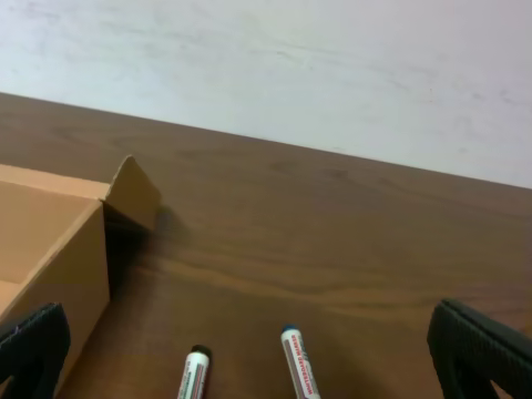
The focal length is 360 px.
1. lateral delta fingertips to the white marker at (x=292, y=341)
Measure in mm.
From here, 39 millimeters to the right.
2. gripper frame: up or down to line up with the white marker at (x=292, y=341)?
Shift down.
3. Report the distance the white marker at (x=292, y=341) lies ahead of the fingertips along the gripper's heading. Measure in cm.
12.5 centimeters more.
